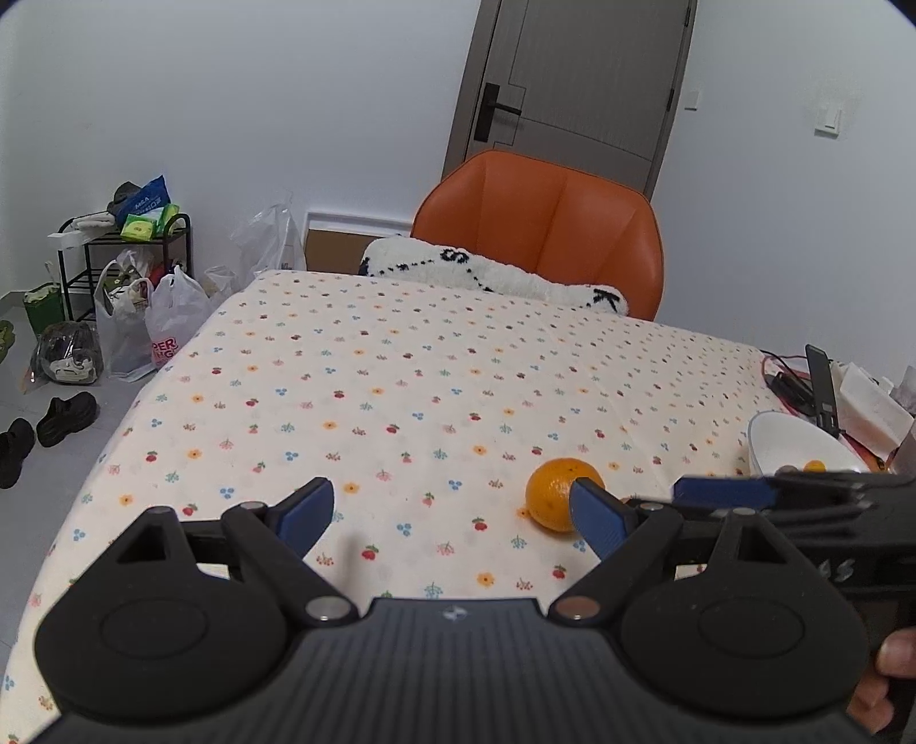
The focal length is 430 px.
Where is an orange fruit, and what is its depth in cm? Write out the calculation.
Pixel: (548, 484)
Endpoints: (538, 522), (581, 460)
Apparent span = √((581 - 538)² + (522 - 460)²) = 75 px
Physical span ≈ 3.7 cm
Distance = focal length × physical span / apparent span = 430 × 3.7 / 75 = 21.2 cm
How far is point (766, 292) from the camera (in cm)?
99.2
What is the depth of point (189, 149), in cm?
125.8
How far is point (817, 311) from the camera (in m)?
0.81
